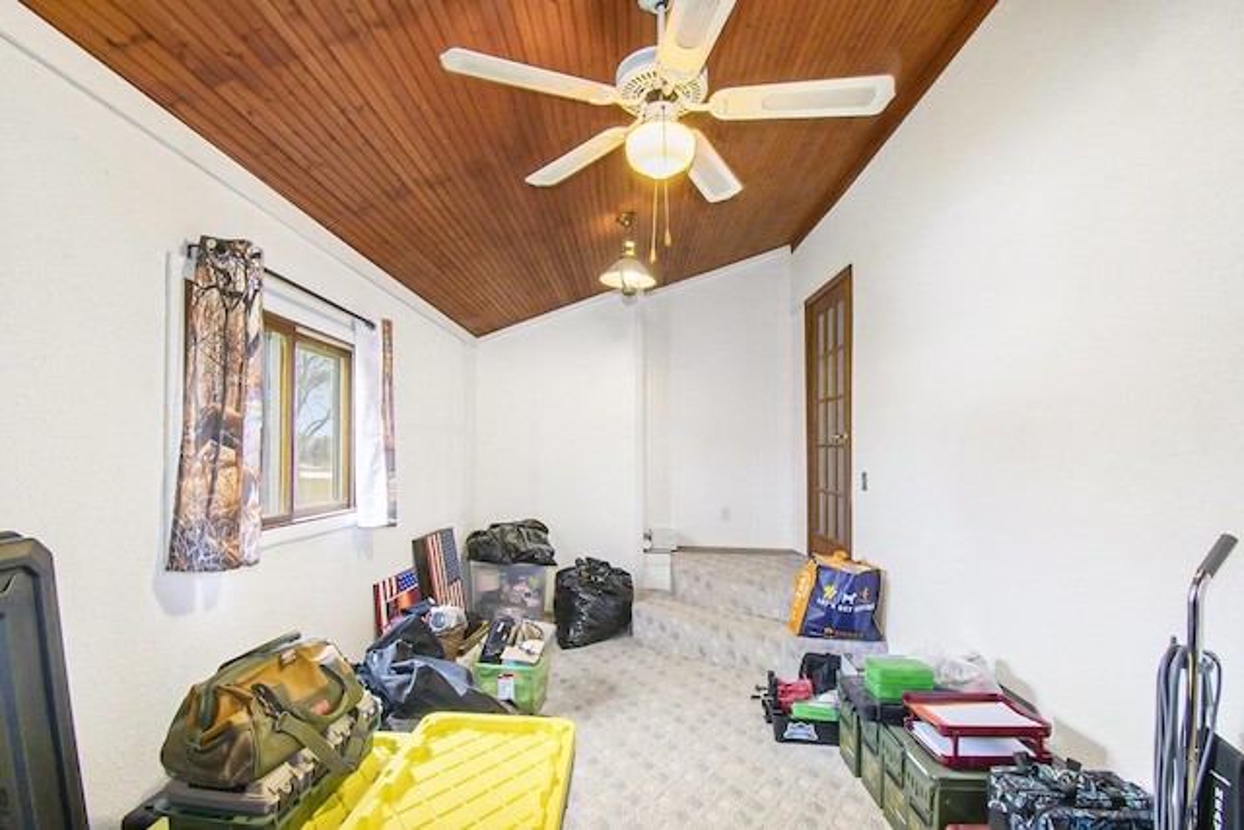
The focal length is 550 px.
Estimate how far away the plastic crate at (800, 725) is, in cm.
253.1
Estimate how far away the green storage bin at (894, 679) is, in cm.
206.4
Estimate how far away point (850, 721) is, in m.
2.336
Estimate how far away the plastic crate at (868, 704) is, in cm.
208.6
